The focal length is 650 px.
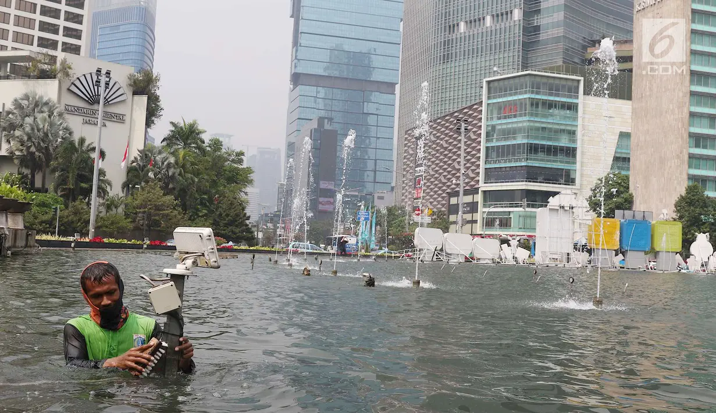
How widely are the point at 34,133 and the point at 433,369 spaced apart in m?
56.3

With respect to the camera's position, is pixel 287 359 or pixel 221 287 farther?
pixel 221 287

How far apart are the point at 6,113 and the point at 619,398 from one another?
63.3 m

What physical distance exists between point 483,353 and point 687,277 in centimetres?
4370

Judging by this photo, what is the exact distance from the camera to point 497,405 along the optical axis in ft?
21.3

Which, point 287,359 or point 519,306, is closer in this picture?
point 287,359

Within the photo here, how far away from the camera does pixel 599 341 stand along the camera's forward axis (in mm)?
11797

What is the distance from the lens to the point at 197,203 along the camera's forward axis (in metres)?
67.3

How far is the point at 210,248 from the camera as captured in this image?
629 cm

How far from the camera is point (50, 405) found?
5551 millimetres

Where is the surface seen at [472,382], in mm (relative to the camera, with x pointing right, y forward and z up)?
(1330, 7543, -2052)

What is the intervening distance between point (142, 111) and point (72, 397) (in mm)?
66715

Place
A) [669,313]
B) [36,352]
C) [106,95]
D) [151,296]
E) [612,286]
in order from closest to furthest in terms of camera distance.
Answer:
1. [151,296]
2. [36,352]
3. [669,313]
4. [612,286]
5. [106,95]

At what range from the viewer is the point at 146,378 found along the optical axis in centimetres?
635

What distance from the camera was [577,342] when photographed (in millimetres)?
11523

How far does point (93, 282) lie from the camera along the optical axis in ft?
17.4

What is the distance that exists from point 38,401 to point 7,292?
35.0ft

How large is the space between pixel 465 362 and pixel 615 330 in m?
6.15

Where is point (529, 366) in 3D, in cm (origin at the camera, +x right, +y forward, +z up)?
(232, 877, -217)

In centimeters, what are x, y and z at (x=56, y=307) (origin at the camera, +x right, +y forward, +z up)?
(-600, 1288, -201)

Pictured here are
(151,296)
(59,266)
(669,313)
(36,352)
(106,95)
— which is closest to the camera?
(151,296)

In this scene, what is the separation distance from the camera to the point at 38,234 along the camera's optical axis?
155ft

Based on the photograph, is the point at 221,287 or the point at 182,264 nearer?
the point at 182,264
